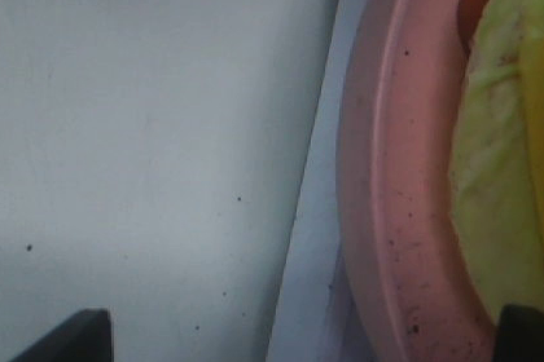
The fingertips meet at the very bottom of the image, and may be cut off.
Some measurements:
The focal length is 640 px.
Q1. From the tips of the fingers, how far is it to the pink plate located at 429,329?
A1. About 7.3cm.

